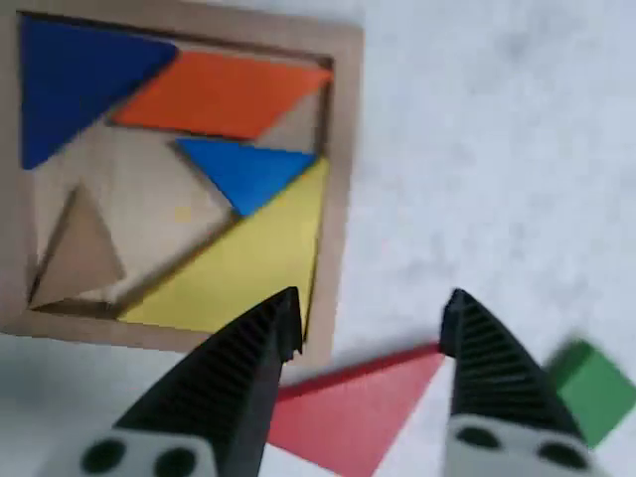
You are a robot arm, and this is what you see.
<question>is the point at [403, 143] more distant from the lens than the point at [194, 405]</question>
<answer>Yep.</answer>
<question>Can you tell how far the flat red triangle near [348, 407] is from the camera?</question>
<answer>0.179 m.</answer>
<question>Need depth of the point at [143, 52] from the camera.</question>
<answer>0.152 m.</answer>
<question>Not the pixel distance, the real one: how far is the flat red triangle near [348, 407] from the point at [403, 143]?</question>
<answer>0.106 m.</answer>
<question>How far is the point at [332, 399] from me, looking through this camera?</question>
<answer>0.178 m.</answer>
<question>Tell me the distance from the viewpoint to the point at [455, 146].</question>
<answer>0.170 m.</answer>
